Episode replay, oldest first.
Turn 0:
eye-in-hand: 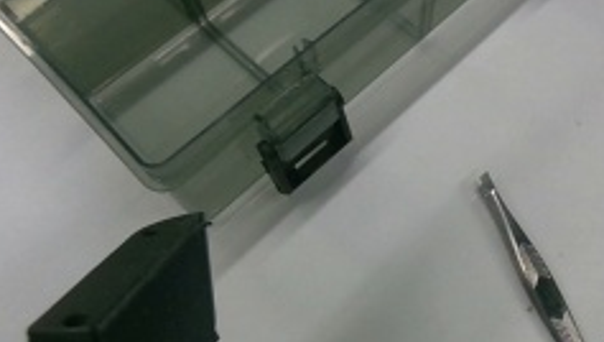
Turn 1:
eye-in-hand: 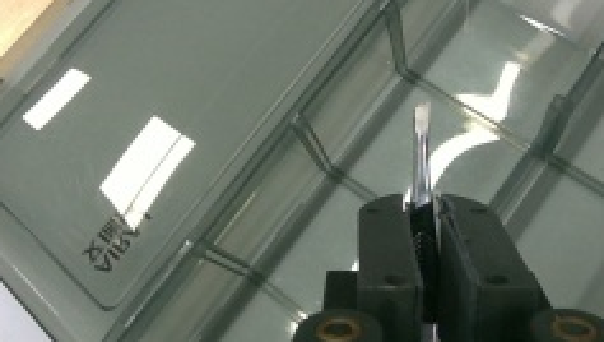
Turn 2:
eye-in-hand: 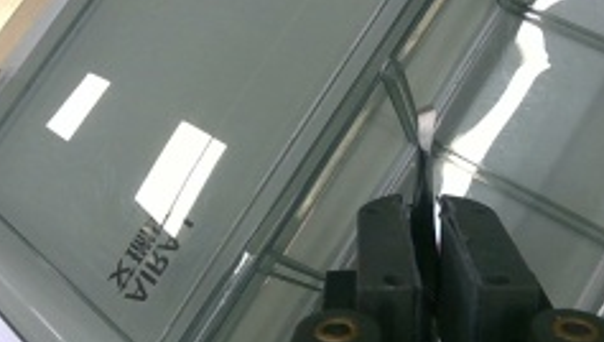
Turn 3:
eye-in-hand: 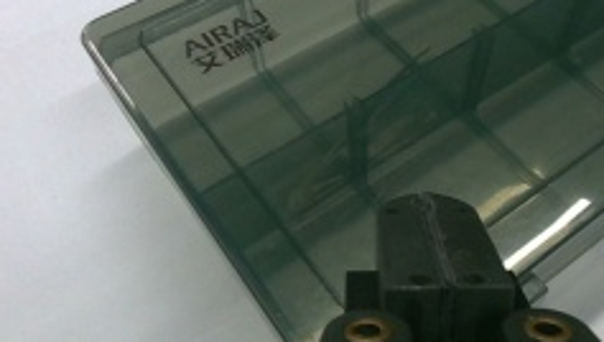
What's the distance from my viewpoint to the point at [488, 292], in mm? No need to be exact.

That's 73mm.

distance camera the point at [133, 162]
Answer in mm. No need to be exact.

The camera is 272mm from the point at [133, 162].

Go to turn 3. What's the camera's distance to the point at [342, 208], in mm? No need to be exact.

216mm or so.

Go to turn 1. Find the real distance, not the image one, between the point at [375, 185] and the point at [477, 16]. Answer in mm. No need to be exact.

They're about 79mm apart.

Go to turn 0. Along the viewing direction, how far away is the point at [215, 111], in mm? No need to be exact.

About 187mm from the camera.

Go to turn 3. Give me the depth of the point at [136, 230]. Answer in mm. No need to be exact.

247mm from the camera.

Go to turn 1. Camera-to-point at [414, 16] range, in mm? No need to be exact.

Close to 207mm.

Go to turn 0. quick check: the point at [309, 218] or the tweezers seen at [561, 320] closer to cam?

It looks like the tweezers seen at [561, 320] is nearer.

